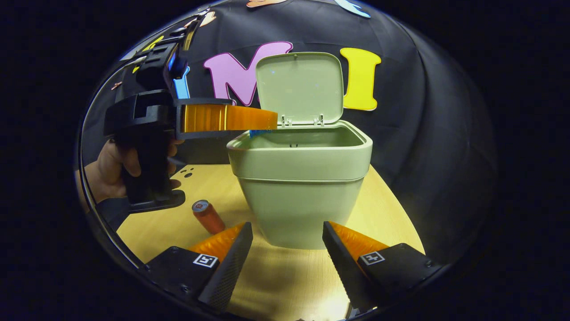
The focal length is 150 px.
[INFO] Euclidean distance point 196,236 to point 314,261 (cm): 35
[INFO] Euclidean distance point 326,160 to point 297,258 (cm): 28
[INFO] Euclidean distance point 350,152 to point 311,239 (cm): 22
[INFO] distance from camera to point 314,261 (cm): 26
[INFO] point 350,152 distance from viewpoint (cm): 15
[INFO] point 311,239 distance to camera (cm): 26
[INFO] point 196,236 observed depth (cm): 32
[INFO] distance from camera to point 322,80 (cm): 25
